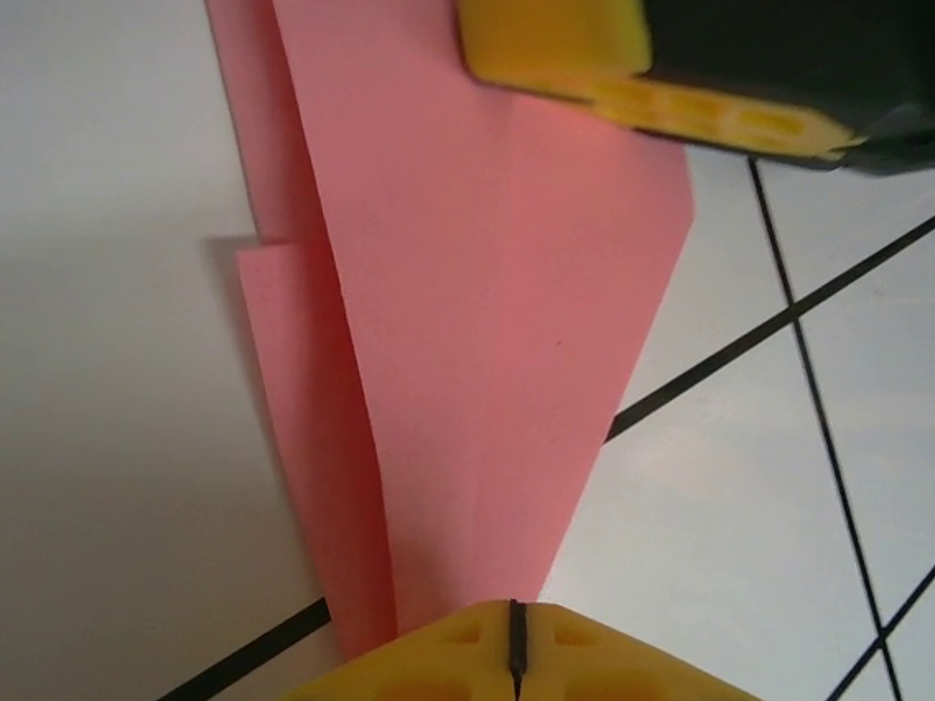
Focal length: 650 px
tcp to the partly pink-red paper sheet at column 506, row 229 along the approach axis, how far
5.0 cm.
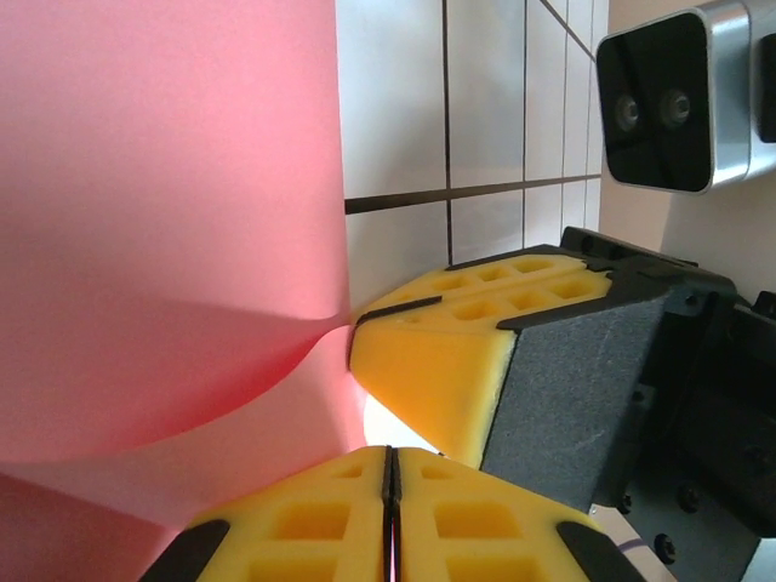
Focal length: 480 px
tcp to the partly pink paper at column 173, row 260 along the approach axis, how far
0.7 cm.
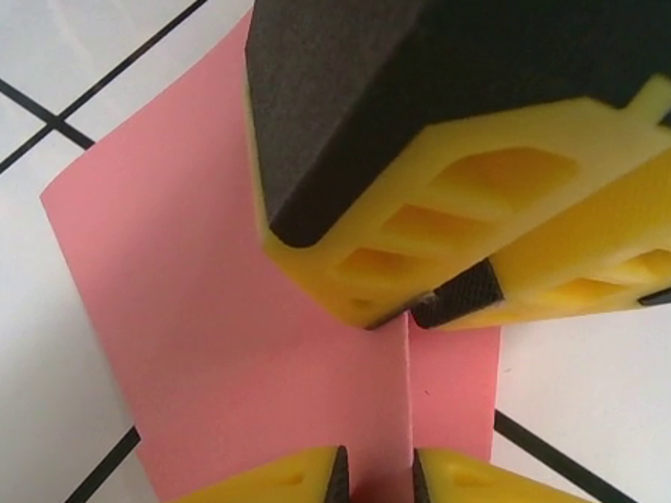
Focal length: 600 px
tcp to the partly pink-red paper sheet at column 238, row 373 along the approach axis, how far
3.7 cm.
